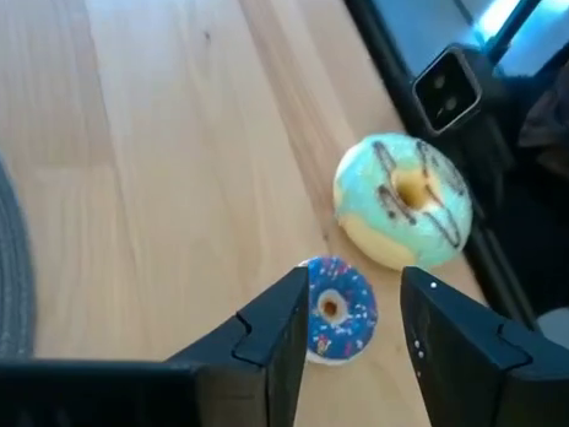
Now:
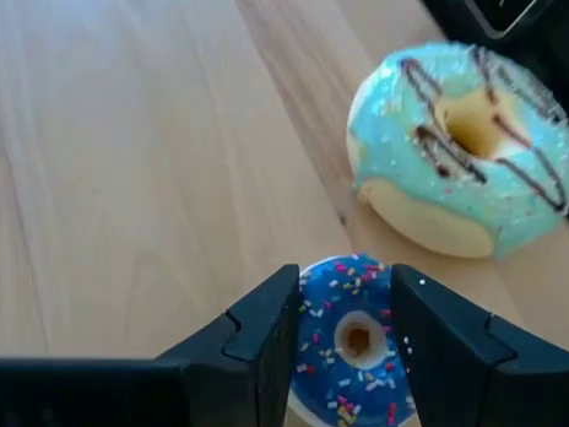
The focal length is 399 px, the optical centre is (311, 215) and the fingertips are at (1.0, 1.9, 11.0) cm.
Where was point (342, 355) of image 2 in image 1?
[322, 313]
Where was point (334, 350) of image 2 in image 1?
[317, 310]
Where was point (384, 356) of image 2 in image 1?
[345, 317]
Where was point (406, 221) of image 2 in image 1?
[365, 242]
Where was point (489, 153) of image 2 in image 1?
[419, 208]
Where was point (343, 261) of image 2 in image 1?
[326, 260]
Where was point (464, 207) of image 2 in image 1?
[401, 238]
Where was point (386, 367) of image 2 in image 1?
[347, 323]
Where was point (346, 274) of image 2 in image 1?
[328, 267]
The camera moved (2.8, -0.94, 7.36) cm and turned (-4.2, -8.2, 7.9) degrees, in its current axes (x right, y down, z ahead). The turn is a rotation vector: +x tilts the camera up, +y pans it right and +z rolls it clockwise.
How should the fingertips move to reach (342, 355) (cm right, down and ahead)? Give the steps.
Match in image 1: (322, 313)
Lens distortion: small
Without the rotation = (322, 313) rotated by (4.2, 8.2, -7.9) degrees = (390, 278)
Shift in y = 278 − 355 = -77 px
Pixels from centre = 278 − 215 = 63 px
Depth = (focal length × move down − pixels from centre × move ahead) / shift = (399 × (-0.94) − 63 × 7.36) / (-77) = (-375.06 − 463.68) / (-77) = -838.74 / (-77) = 10.9 cm
Right of the camera = (x − centre x) × depth / focal length = (342 − 311) × 10.9 / 399 = 0.8 cm
Down from the camera = (y − centre y) × depth / focal length = (355 − 215) × 10.9 / 399 = 3.8 cm
From the fingertips = (right, down, depth) − fingertips = (0.8, 3.8, 10.9) − (1.0, 1.9, 11.0) = (-0.2, 1.9, -0.1) cm
If I closed now, would that point be between the fingertips? maybe
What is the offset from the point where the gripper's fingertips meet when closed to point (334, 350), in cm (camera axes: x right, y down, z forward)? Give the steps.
Match in image 1: (317, 310)
Lens distortion: small
Without the rotation = (317, 310) rotated by (4.2, 8.2, -7.9) degrees = (385, 275)
Shift in y = 275 − 350 = -75 px
Pixels from centre = 275 − 215 = 60 px
Depth = (focal length × move down − pixels from centre × move ahead) / shift = (399 × (-0.94) − 60 × 7.36) / (-75) = (-375.06 − 441.6) / (-75) = -816.66 / (-75) = 10.9 cm
Right of the camera = (x − centre x) × depth / focal length = (334 − 311) × 10.9 / 399 = 0.6 cm
Down from the camera = (y − centre y) × depth / focal length = (350 − 215) × 10.9 / 399 = 3.7 cm
From the fingertips = (right, down, depth) − fingertips = (0.6, 3.7, 10.9) − (1.0, 1.9, 11.0) = (-0.4, 1.8, -0.1) cm
If I closed now, would that point be between the fingertips? maybe
